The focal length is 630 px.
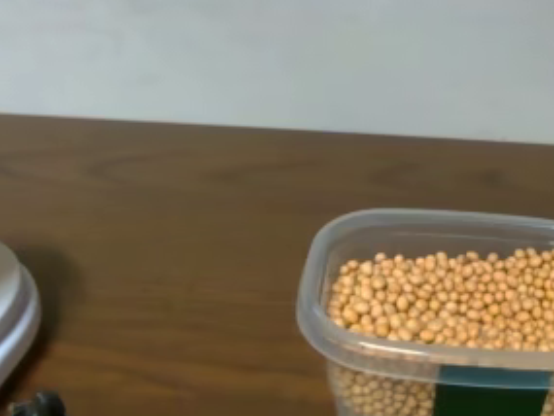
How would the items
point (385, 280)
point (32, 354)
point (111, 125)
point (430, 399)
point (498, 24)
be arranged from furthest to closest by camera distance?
point (111, 125) → point (498, 24) → point (32, 354) → point (385, 280) → point (430, 399)

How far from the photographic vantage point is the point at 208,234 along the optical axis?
468mm

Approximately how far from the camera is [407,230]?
1.106 feet

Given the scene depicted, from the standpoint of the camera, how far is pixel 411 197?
505 mm

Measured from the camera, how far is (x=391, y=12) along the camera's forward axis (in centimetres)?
56.0

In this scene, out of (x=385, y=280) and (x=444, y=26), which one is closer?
(x=385, y=280)

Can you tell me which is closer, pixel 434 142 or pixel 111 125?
pixel 434 142

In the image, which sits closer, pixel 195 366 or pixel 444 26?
pixel 195 366

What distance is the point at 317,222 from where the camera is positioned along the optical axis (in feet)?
1.566

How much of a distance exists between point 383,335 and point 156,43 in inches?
16.58

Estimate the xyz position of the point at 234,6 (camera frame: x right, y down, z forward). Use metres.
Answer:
(-0.035, -0.179, 0.582)

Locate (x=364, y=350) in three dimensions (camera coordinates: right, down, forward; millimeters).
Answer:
(35, 57, 248)

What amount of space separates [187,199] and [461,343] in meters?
0.294

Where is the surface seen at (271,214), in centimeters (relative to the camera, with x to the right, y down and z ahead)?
(-0.3, 0.5, 48.9)

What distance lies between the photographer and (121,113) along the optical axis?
25.60 inches

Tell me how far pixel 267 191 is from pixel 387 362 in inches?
11.38

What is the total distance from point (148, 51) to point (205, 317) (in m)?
0.319

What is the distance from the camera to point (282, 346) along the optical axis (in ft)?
1.180

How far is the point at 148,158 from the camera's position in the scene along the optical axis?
23.04 inches

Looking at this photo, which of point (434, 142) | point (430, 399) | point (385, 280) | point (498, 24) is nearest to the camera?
point (430, 399)

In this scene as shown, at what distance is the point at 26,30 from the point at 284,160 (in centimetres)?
26.8

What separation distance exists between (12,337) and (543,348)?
26.1 centimetres

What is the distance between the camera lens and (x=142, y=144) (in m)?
0.611
